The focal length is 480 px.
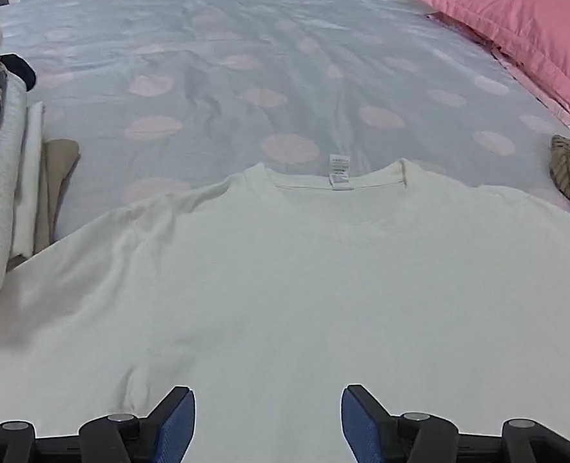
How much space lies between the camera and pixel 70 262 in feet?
1.19

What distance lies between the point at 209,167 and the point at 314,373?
0.28 metres

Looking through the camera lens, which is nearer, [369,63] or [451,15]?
[369,63]

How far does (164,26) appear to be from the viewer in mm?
932

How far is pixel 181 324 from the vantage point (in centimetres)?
37.0

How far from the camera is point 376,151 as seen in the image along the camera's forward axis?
0.61 metres

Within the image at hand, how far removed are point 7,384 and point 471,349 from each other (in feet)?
1.21

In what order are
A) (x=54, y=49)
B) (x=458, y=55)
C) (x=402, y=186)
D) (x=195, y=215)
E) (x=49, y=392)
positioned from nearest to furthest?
(x=49, y=392) → (x=195, y=215) → (x=402, y=186) → (x=54, y=49) → (x=458, y=55)

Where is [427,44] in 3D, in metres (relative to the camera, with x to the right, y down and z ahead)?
(0.316, -0.423, 1.012)

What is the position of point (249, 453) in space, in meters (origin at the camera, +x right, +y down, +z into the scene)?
(-0.022, 0.142, 0.292)

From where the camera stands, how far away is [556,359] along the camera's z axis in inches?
15.08

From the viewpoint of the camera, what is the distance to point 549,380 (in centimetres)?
36.4

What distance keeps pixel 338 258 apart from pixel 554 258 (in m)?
0.26

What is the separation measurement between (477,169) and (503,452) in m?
0.59

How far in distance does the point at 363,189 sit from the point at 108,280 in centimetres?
29.0

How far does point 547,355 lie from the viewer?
1.263ft

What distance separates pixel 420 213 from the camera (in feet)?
1.70

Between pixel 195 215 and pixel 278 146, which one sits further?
pixel 278 146

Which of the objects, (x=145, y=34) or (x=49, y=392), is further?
(x=145, y=34)

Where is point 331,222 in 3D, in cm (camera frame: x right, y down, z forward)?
(4.6, -0.9, 48.7)

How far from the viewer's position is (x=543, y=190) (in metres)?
0.61

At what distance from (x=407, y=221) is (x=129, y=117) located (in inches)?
14.94

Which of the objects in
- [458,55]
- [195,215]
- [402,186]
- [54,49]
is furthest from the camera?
[458,55]
